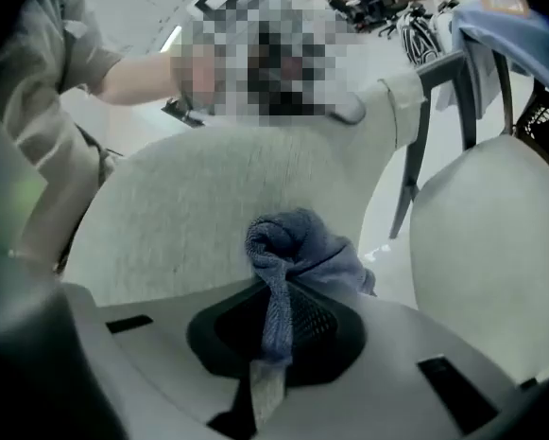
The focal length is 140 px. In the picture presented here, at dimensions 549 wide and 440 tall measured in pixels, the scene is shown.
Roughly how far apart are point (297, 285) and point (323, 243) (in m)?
0.043

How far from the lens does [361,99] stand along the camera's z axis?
103mm

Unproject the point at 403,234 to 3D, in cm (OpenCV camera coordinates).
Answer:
(59.3, 7.7, 52.0)

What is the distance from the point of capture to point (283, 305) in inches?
3.72

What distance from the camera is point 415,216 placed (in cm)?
20.2

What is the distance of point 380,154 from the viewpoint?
151 millimetres

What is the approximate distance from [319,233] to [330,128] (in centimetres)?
10.2

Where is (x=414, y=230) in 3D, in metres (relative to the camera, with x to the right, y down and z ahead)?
(0.258, 0.025, 0.200)

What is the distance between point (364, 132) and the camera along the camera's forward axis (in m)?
0.127

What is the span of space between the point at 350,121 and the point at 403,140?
12.5 cm

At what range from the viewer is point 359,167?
0.149 m

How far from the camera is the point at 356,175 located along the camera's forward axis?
15.1 centimetres

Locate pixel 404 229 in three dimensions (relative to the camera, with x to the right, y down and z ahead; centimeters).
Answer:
(59.9, 5.5, 51.9)

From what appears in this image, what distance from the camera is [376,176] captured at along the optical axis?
166 mm

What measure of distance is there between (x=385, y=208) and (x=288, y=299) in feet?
2.541

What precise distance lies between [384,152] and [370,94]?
8.1 cm

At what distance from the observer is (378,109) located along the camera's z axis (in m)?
0.112

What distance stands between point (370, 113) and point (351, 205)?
0.112 meters
